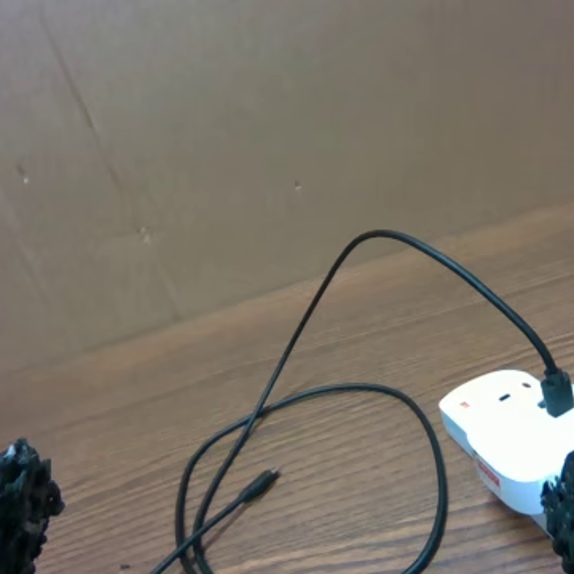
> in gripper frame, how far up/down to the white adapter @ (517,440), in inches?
4.3 inches down
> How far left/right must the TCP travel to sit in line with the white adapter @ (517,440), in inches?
4.1 inches right
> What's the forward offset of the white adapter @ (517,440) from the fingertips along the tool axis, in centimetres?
13.4 centimetres
